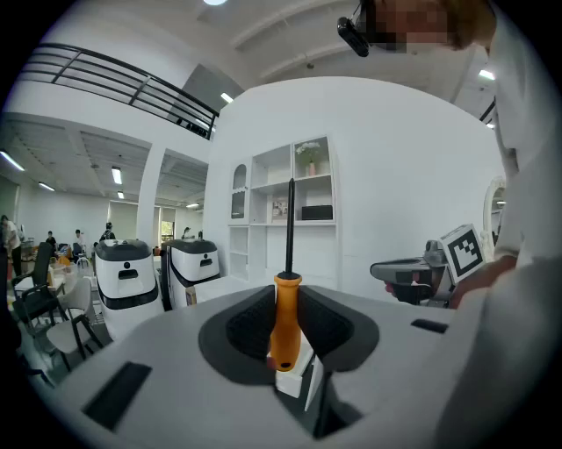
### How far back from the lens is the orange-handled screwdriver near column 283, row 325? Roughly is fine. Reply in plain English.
Seen from the camera, the orange-handled screwdriver near column 283, row 325 lies at a depth of 100 millimeters.

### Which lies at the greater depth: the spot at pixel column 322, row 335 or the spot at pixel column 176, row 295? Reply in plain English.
Measured from the camera, the farther of the spot at pixel column 322, row 335 and the spot at pixel column 176, row 295 is the spot at pixel column 176, row 295.

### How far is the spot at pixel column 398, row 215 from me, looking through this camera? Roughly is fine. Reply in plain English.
The spot at pixel column 398, row 215 sits 737 millimeters from the camera.

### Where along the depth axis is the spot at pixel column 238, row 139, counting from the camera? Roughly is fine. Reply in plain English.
The estimated depth of the spot at pixel column 238, row 139 from the camera is 1595 millimeters.

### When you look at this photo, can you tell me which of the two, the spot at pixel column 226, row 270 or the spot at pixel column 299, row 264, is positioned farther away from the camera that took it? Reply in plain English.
Ranking the spot at pixel column 226, row 270 and the spot at pixel column 299, row 264 by depth, the farther comes out as the spot at pixel column 226, row 270.

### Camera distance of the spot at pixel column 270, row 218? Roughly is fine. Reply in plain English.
The spot at pixel column 270, row 218 lies at roughly 1264 millimeters from the camera.

